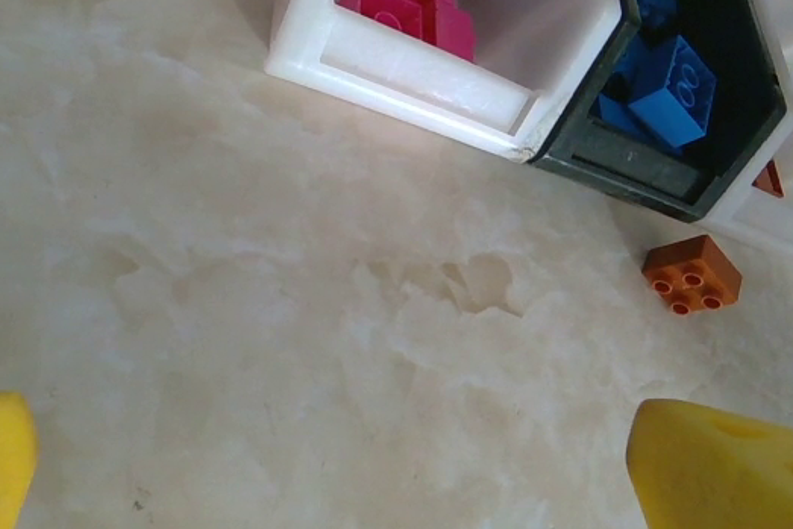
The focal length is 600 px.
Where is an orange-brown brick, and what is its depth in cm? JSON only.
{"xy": [695, 279], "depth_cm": 29.5}
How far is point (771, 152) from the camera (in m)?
0.290
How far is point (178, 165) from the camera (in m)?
0.200
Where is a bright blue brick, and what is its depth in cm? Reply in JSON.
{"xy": [672, 99], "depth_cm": 27.3}
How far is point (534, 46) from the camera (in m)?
0.248
